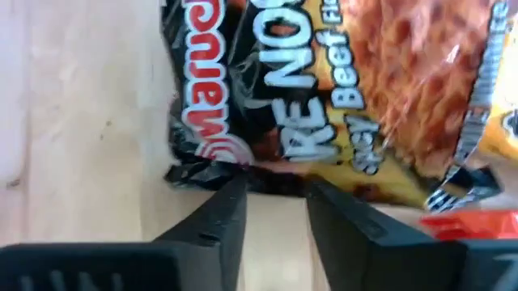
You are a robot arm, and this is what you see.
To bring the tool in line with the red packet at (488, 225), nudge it right.
